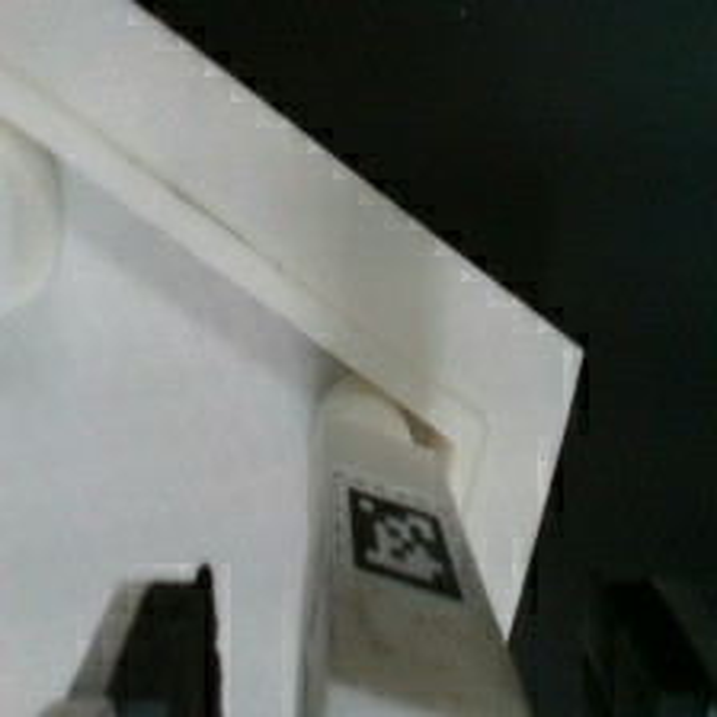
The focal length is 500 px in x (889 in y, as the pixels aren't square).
<question>So which is further, the spot at pixel [497, 331] or the spot at pixel [616, 292]?
A: the spot at pixel [616, 292] B: the spot at pixel [497, 331]</question>
<answer>A</answer>
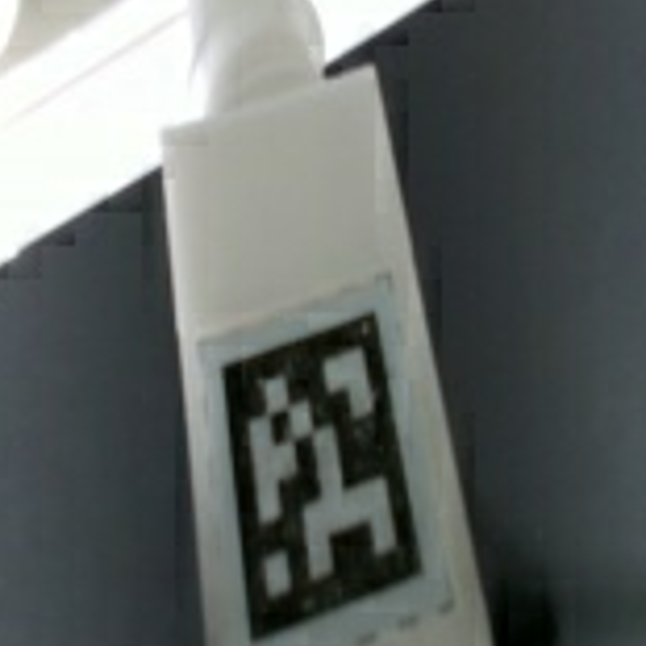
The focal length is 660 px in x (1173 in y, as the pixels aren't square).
<question>So which is further, the spot at pixel [443, 393] or the spot at pixel [452, 77]?
A: the spot at pixel [443, 393] B: the spot at pixel [452, 77]</question>
<answer>A</answer>
